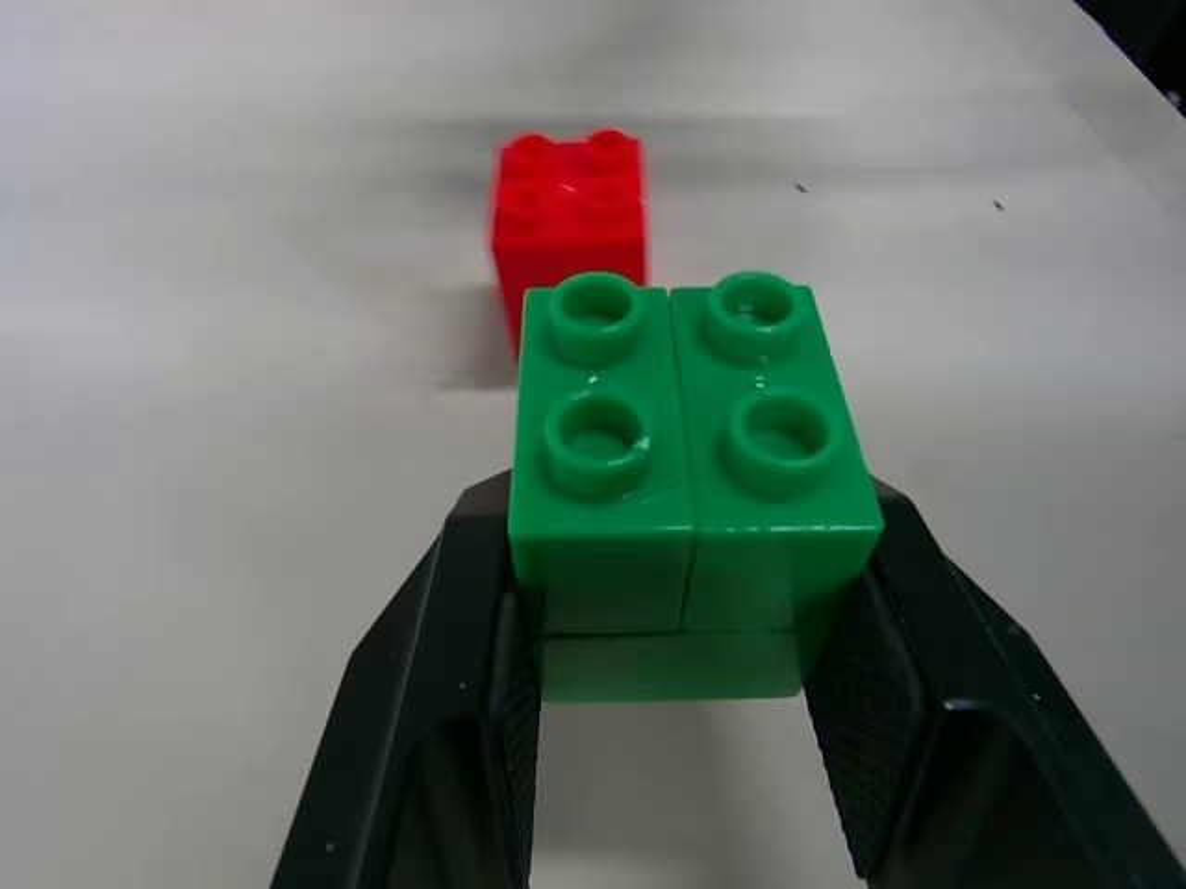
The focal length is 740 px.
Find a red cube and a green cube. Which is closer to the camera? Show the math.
Red cube: at (569, 202), depth ≈ 14.0 cm
Green cube: at (599, 480), depth ≈ 6.6 cm
Comparison: 6.6 < 14.0
Answer: green cube
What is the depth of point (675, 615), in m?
0.075
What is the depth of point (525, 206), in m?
0.137
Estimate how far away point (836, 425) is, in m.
0.068
